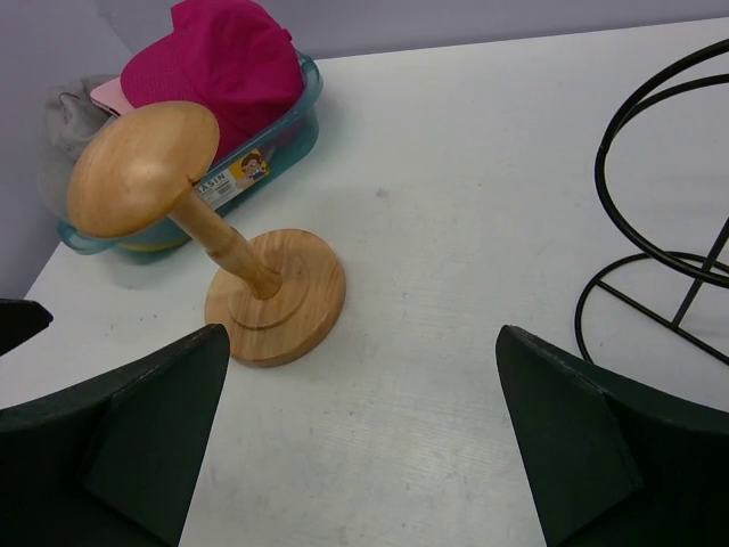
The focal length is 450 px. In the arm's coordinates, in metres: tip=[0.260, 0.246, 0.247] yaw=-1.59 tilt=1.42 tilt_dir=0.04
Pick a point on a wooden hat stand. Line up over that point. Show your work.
Wooden hat stand: at (277, 290)
Spot straight below the gripper: (462, 451)
Error right in the image ≈ -0.163 m
Error up in the image ≈ 0.158 m
Image right, in the arm's axes = (cos(yaw), sin(yaw)) = (cos(-1.59), sin(-1.59)) = (-0.019, -1.000)
Image up, in the arm's axes = (-sin(yaw), cos(yaw)) = (1.000, -0.019)
Move = error right * image right + error up * image up = -0.163 * (-0.019, -1.000) + 0.158 * (1.000, -0.019) = (0.161, 0.160) m
New position = tip + move = (0.260, 0.246) + (0.161, 0.160) = (0.421, 0.406) m
Distance to move = sqrt(0.161^2 + 0.160^2) = 0.227 m
Lined up before moving (within 0.02 m)? 0.227 >= 0.02, so no
